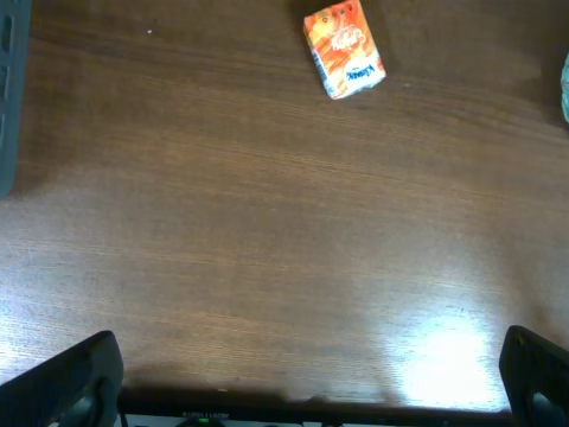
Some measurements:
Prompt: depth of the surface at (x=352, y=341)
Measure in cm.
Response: 40.6 cm.

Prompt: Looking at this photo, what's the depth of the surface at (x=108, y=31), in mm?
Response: 350 mm.

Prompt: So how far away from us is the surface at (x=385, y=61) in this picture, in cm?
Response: 37.1 cm.

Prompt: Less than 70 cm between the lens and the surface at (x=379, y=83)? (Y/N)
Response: Y.

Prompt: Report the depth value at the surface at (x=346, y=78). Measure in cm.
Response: 34.8 cm.

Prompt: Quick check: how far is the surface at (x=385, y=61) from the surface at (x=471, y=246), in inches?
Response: 8.4 in.

